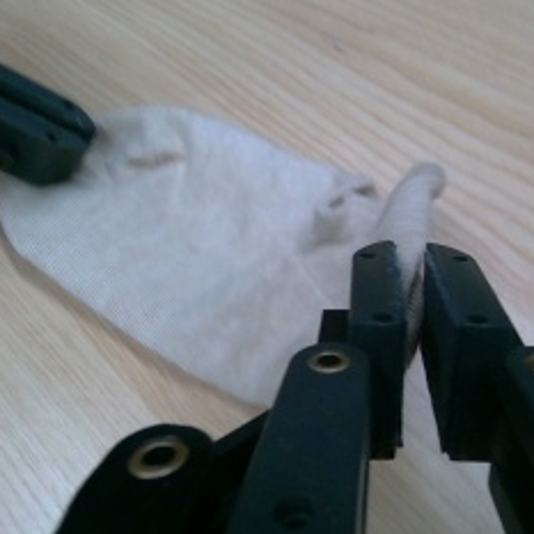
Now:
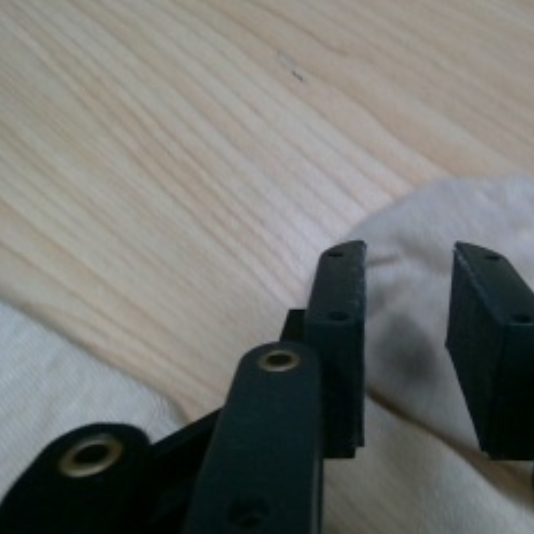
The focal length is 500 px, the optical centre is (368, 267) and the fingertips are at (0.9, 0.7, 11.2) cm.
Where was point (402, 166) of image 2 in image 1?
[420, 101]
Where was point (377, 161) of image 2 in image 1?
[401, 99]
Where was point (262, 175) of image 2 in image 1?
[317, 113]
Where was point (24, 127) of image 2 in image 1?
[148, 96]
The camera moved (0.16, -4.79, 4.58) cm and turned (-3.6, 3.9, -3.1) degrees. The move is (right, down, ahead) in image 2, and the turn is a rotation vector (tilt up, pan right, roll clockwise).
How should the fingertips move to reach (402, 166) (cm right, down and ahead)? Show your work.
Same point in image 1: (420, 101)
Lens distortion: small
Corrected for the turn = (420, 101) rotated by (3.6, -3.9, 3.1) degrees = (396, 69)
Disparity in y = 69 − 166 = -97 px
Pixels from centre = 69 − 267 = -198 px
Depth = (focal length × move down − pixels from centre × move ahead) / disparity = (500 × (-4.79) − (-198) × 4.58) / (-97) = (-2395 − (-906.84)) / (-97) = -1488.16 / (-97) = 15.3 cm
Right of the camera = (x − centre x) × depth / focal length = (402 − 368) × 15.3 / 500 = 1.0 cm
Down from the camera = (y − centre y) × depth / focal length = (166 − 267) × 15.3 / 500 = -3.1 cm
From the fingertips = (right, down, depth) − fingertips = (1.0, -3.1, 15.3) − (0.9, 0.7, 11.2) = (0.1, -3.8, 4.1) cm
Between the fingers? no
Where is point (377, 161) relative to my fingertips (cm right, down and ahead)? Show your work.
Same point in image 1: (401, 99)
Lens distortion: small
Corrected for the turn = (401, 99) rotated by (3.6, -3.9, 3.1) degrees = (377, 65)
Disparity in y = 65 − 161 = -96 px
Pixels from centre = 65 − 267 = -202 px
Depth = (focal length × move down − pixels from centre × move ahead) / disparity = (500 × (-4.79) − (-202) × 4.58) / (-96) = (-2395 − (-925.16)) / (-96) = -1469.84 / (-96) = 15.3 cm
Right of the camera = (x − centre x) × depth / focal length = (377 − 368) × 15.3 / 500 = 0.3 cm
Down from the camera = (y − centre y) × depth / focal length = (161 − 267) × 15.3 / 500 = -3.2 cm
From the fingertips = (right, down, depth) − fingertips = (0.3, -3.2, 15.3) − (0.9, 0.7, 11.2) = (-0.6, -3.9, 4.1) cm
Between the fingers? no
